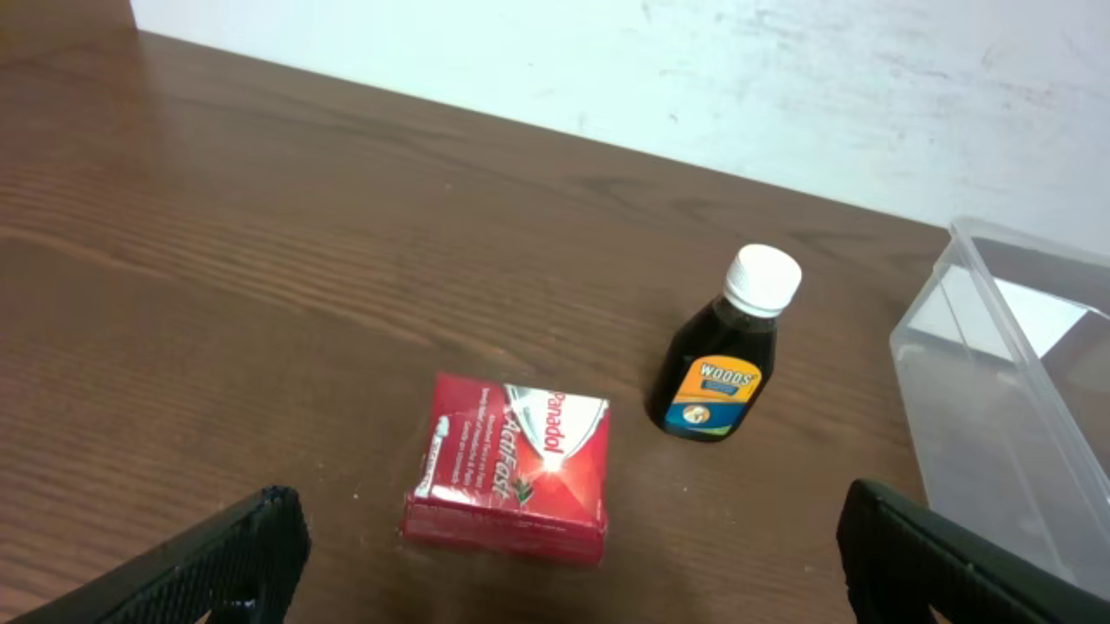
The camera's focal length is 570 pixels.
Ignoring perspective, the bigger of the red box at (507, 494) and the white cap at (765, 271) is the red box.
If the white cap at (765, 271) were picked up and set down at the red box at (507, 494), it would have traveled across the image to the left.
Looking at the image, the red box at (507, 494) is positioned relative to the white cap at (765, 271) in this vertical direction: down.
